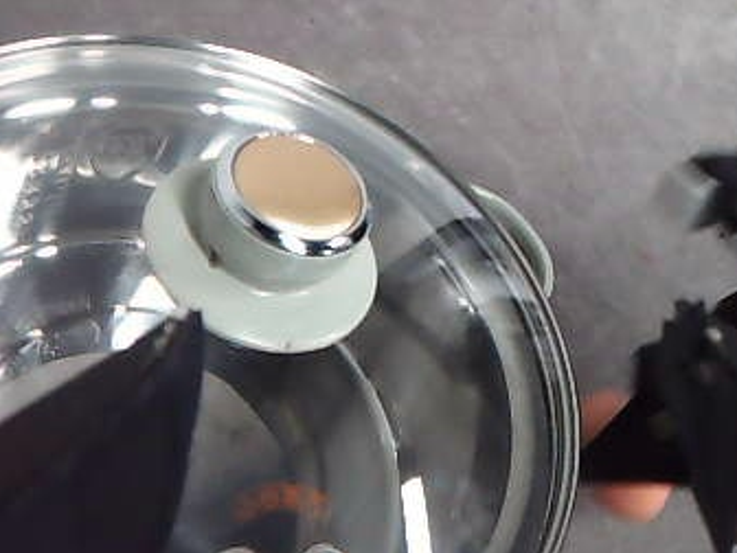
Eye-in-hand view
how much left or right till im lined up with the lid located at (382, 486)
(Unit: cm) left by 2.0 cm
At what distance from the camera does the lid appear in cm? 37.4 cm
As viewed from the wrist camera, by how much is the lid above or below the gripper's line in cm? down by 18.2 cm
